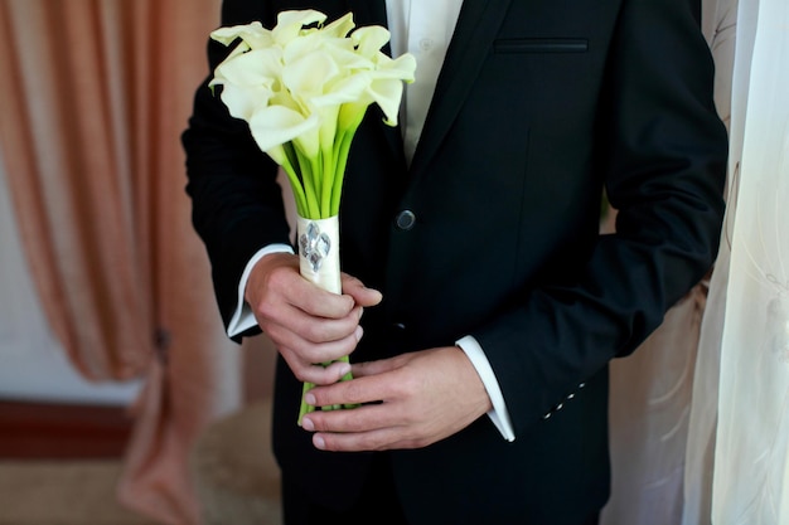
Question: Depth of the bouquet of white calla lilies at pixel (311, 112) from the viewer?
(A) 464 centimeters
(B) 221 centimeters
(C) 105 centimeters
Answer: C

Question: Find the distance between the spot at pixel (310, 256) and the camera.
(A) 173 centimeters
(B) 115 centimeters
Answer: B

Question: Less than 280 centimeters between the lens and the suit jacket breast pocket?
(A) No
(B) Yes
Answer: B

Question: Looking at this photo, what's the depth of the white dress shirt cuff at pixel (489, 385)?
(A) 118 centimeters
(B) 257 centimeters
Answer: A

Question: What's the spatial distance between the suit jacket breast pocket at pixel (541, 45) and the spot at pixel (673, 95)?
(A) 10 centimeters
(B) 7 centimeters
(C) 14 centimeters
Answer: C

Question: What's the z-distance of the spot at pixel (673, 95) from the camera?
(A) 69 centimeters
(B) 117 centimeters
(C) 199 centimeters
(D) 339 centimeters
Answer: B

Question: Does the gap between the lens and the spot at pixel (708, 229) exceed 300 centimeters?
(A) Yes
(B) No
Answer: B

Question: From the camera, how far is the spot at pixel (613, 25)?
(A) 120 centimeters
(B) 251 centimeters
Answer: A

